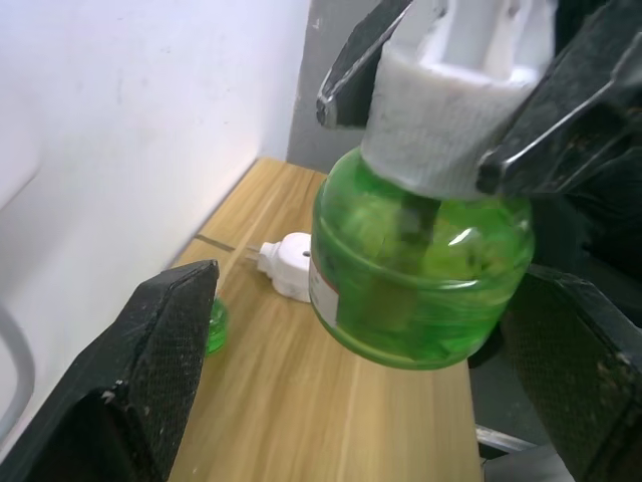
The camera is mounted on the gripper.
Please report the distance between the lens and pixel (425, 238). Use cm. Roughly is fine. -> around 7 centimeters
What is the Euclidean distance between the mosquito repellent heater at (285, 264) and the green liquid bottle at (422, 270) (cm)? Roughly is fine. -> around 29 centimeters
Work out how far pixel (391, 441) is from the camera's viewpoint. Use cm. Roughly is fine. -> around 29 centimeters
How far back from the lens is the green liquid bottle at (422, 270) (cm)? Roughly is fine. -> around 7 centimeters
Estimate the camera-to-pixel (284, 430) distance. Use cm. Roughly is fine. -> around 28 centimeters
